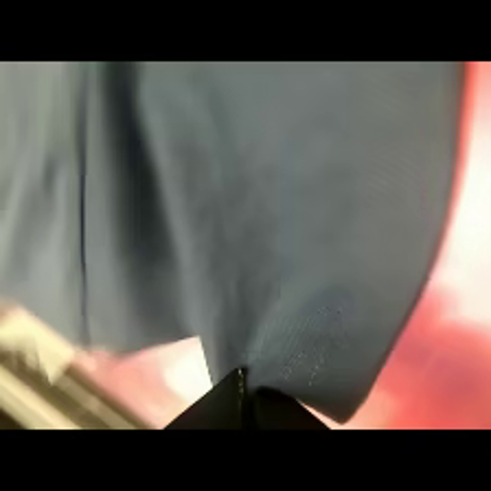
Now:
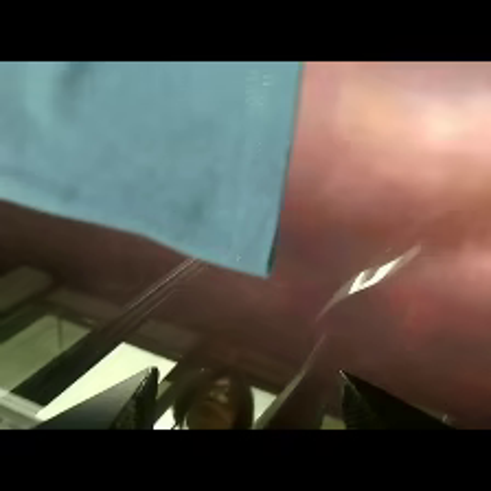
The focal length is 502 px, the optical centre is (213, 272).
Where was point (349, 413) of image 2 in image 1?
on the gripper
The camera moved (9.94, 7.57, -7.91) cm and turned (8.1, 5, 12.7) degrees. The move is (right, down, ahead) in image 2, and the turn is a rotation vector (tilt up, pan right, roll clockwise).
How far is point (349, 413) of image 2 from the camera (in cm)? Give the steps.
Match in image 1: it moves with the camera, so can't triangulate
Depth ~ 18.0 cm
